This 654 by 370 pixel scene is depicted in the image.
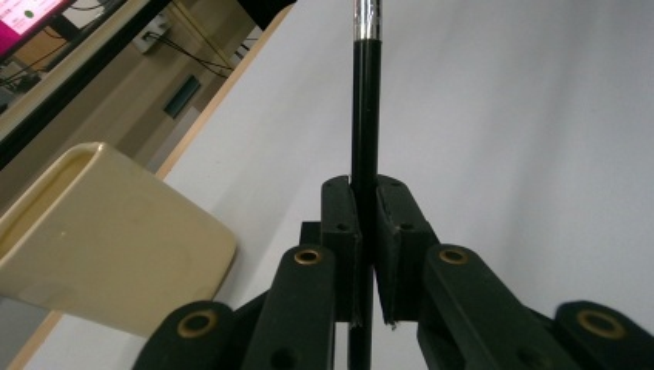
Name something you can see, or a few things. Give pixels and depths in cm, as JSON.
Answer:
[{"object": "black pen", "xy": [366, 116], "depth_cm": 9.3}]

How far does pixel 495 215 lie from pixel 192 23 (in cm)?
162.0

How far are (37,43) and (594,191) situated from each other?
201.1 centimetres

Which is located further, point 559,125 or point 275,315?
point 559,125

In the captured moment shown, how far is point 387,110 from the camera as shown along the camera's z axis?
24.4 cm

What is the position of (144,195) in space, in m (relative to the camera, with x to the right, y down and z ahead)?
(-0.100, 0.005, 0.181)

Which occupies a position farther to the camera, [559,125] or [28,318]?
[28,318]

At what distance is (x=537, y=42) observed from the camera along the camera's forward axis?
20.4cm

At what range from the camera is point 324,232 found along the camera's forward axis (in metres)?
0.077

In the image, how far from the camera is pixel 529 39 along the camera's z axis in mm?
210

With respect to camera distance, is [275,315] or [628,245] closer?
[275,315]

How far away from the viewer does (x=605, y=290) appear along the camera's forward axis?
118 millimetres

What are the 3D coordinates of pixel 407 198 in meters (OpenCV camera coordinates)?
(0.022, 0.004, 0.090)

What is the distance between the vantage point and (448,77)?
0.753ft

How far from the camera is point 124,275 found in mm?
176

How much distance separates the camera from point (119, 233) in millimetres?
173

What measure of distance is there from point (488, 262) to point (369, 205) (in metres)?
0.080

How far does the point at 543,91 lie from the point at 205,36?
1.614m
